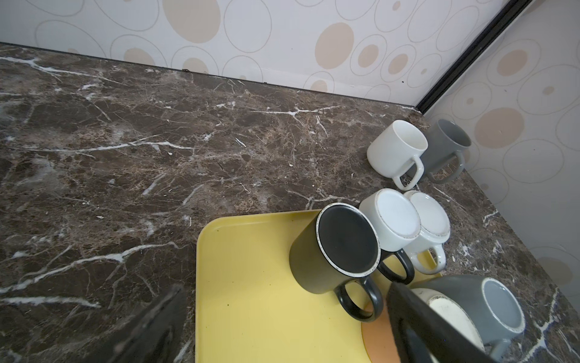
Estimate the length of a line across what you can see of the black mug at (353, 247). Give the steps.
True span ≈ 9.1 cm
Edge pixels: (329, 291), (369, 221)
Span in pixels = sqrt((369 - 329)^2 + (291 - 221)^2) = 81 px
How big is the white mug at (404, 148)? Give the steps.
True span ≈ 11.7 cm
Edge pixels: (384, 176), (419, 130)
Span in pixels = sqrt((419 - 384)^2 + (176 - 130)^2) = 58 px
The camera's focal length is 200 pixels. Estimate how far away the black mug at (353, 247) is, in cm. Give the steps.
Distance from the camera = focal length * true span / span in pixels = 200 * 9.1 / 81 = 22.5 cm
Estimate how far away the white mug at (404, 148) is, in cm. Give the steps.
Distance from the camera = focal length * true span / span in pixels = 200 * 11.7 / 58 = 40.3 cm
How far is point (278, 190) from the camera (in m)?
0.352
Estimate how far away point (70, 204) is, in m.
0.250
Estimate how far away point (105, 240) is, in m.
0.241
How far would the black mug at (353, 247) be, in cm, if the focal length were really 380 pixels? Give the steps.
Distance from the camera = focal length * true span / span in pixels = 380 * 9.1 / 81 = 42.7 cm
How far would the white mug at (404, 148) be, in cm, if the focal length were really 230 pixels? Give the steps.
Distance from the camera = focal length * true span / span in pixels = 230 * 11.7 / 58 = 46.4 cm
